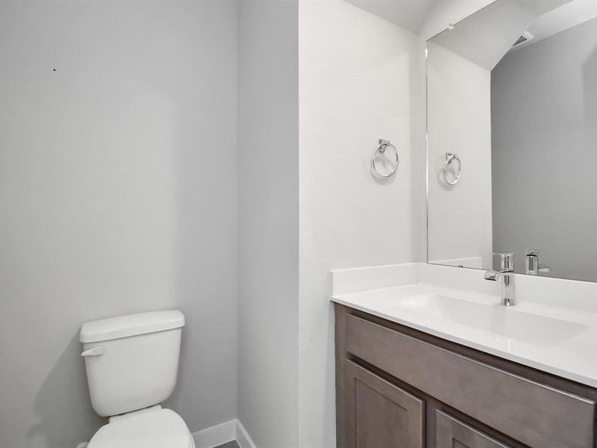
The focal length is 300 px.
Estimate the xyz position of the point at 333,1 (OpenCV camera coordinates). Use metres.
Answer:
(0.15, -0.93, 1.29)

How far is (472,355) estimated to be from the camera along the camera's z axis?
0.82 metres

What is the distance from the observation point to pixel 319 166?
1.24m

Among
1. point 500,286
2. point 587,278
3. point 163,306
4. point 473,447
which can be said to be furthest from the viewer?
point 163,306

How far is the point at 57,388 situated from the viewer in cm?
130

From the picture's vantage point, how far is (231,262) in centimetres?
173

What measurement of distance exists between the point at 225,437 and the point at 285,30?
6.82 ft

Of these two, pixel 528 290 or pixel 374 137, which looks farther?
pixel 374 137

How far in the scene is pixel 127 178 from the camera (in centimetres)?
144

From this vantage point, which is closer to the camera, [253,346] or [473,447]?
[473,447]

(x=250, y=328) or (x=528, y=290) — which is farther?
(x=250, y=328)

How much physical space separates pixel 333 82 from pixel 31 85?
1294mm

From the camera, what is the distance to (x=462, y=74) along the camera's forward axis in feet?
4.81

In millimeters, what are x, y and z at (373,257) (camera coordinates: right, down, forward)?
(337, 154, 1399)

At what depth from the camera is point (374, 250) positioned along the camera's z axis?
140cm

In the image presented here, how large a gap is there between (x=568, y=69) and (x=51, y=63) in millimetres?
2058

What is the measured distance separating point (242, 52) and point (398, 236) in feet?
4.26

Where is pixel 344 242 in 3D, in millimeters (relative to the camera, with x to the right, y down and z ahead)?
(193, 78, 1309)

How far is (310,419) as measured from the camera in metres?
1.21

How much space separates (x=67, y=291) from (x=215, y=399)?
0.95 meters

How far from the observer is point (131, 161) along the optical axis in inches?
57.2

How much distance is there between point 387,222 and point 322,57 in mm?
774

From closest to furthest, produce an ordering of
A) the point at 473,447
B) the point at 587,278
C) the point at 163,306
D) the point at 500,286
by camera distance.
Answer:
the point at 473,447 → the point at 587,278 → the point at 500,286 → the point at 163,306
